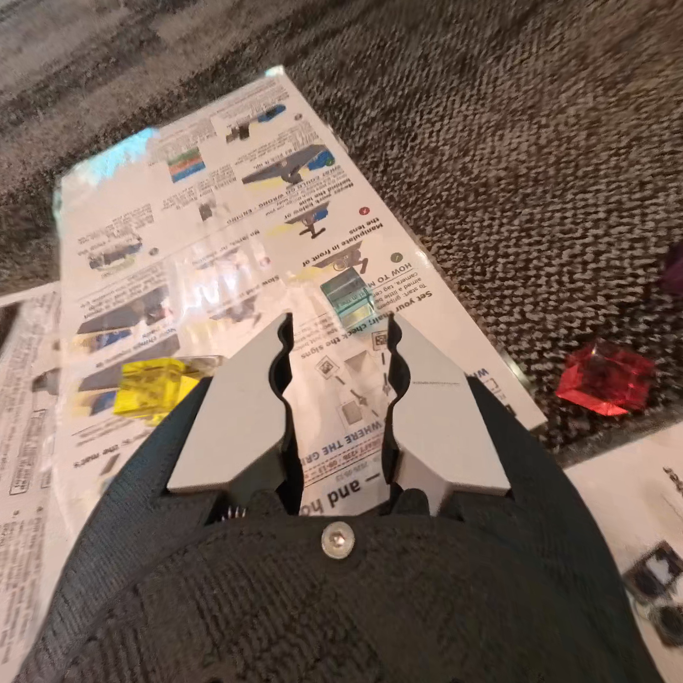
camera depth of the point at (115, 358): 218 mm
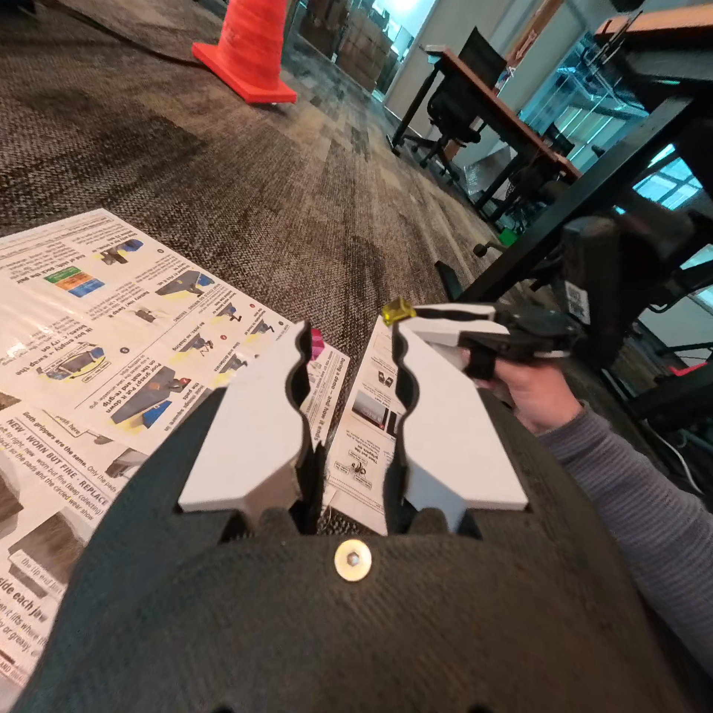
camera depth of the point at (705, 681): 326 mm
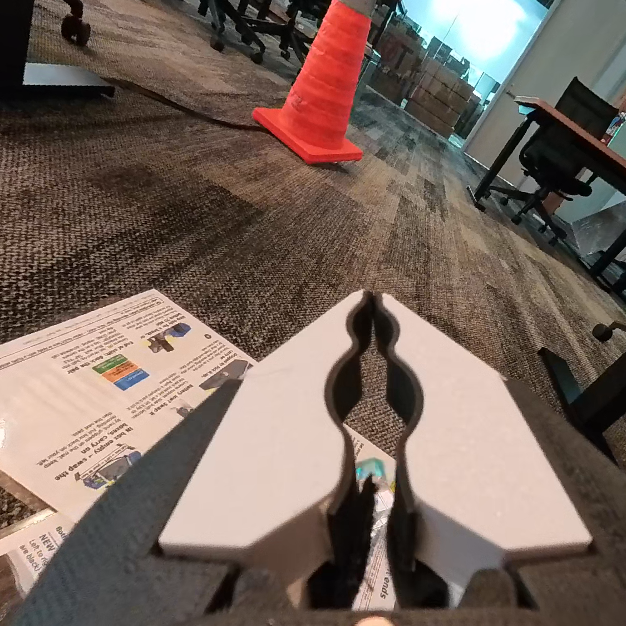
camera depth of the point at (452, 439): 78 mm
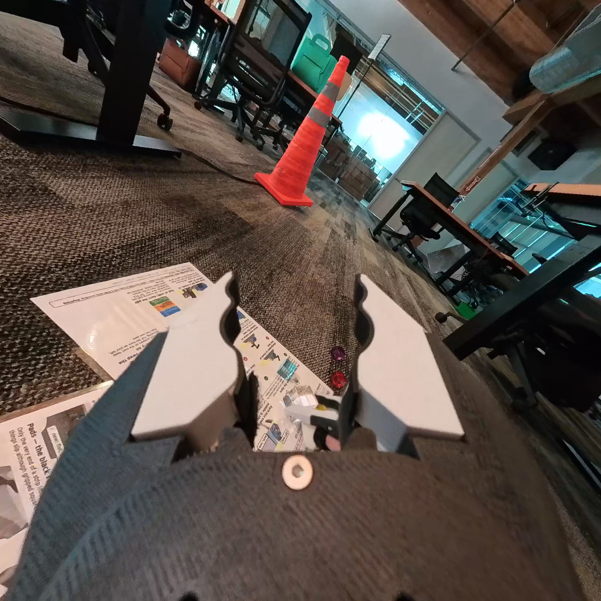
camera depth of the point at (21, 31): 1013 mm
